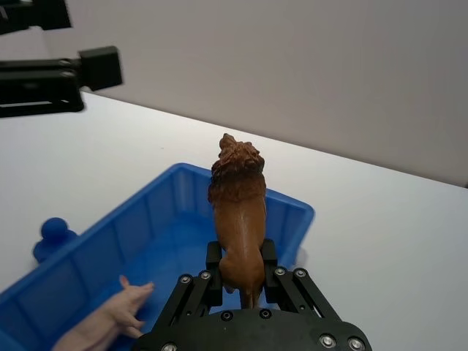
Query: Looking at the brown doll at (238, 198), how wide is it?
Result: 0.029 m.
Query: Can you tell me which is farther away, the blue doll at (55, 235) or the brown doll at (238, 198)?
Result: The blue doll.
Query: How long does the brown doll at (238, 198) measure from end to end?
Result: 0.080 m.
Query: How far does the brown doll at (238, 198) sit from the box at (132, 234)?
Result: 0.188 m.
